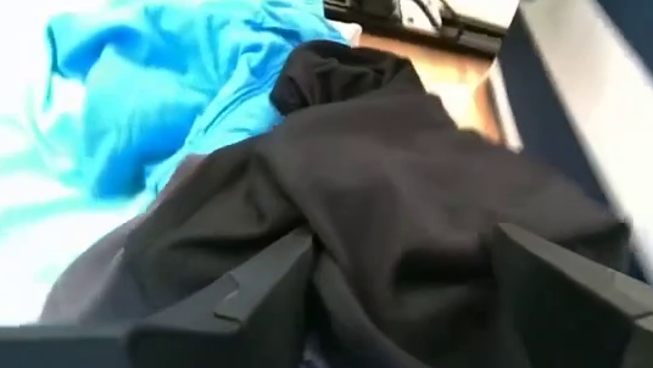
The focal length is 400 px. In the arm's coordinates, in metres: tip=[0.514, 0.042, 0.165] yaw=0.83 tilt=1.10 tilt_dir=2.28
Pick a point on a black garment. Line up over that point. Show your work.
Black garment: at (368, 172)
Going straight down, the gripper lands at: (396, 268)
Gap right in the image ≈ -0.010 m
Gap up in the image ≈ 0.036 m
Image right, in the arm's axes = (cos(yaw), sin(yaw)) = (cos(0.83), sin(0.83)) = (0.675, 0.738)
Image up, in the arm's axes = (-sin(yaw), cos(yaw)) = (-0.738, 0.675)
Move = gap right × image right + gap up × image up = -0.010 × (0.675, 0.738) + 0.036 × (-0.738, 0.675) = (-0.033, 0.017) m
Goal = tip + move = (0.514, 0.042) + (-0.033, 0.017) = (0.481, 0.059) m
Length of the move = √((-0.033)² + 0.017²) = 0.037 m
Lined up before the move (within 0.02 m)? 0.037 ≥ 0.02, so no
